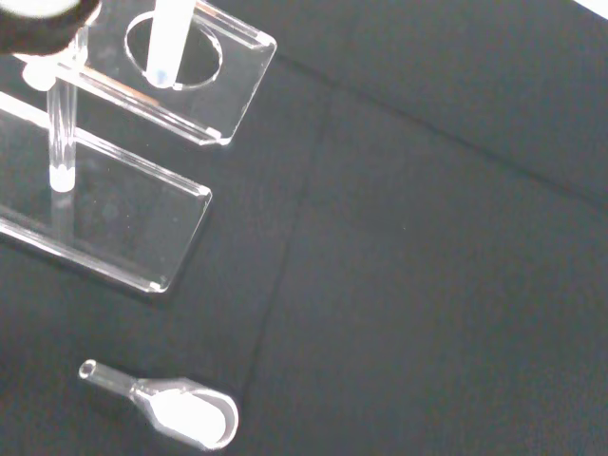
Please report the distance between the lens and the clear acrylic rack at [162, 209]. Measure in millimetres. 446 millimeters, roughly.
